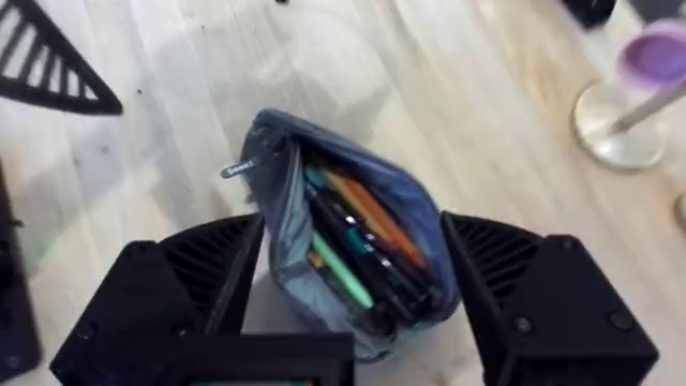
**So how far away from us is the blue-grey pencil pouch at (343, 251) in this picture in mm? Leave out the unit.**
326

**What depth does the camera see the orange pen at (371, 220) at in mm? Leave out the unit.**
327

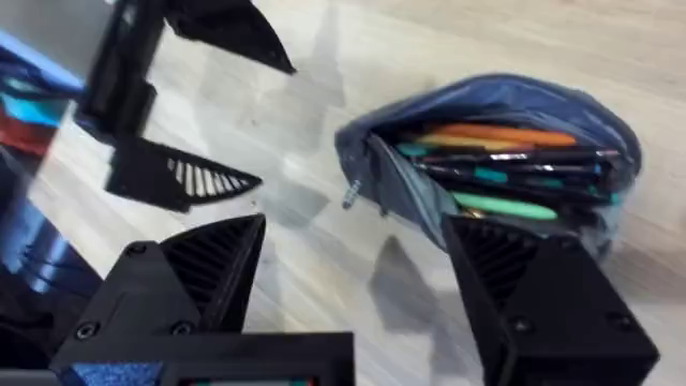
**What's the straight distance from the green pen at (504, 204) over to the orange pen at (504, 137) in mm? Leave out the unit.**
52

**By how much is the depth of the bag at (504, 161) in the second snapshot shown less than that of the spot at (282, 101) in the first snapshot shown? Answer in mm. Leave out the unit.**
104

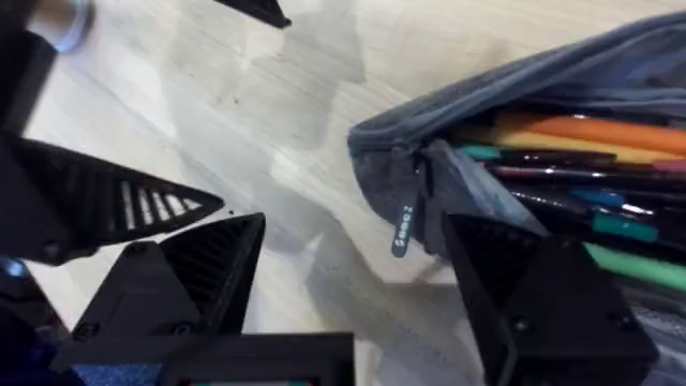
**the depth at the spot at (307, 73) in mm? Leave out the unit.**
308

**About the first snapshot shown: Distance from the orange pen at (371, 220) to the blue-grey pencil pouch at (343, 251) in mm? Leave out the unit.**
35

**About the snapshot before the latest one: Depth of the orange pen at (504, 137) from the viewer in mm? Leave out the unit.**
301

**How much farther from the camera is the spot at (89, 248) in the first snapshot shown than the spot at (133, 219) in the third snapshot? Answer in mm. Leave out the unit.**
178

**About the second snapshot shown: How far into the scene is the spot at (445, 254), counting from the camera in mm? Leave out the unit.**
345

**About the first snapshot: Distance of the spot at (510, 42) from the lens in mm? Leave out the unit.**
444

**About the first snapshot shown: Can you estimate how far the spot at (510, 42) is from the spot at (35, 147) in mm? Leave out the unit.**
499

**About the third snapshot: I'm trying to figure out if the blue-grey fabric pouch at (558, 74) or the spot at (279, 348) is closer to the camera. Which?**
spot at (279, 348)

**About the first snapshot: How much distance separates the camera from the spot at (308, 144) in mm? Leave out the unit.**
314

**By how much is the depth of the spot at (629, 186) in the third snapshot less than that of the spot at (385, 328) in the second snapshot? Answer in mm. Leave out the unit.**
185

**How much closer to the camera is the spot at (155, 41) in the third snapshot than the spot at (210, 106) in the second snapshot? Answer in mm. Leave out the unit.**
102

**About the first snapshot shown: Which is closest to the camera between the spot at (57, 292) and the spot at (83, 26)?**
spot at (57, 292)

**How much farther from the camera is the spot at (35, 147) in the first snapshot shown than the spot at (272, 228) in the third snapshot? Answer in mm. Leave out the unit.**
65

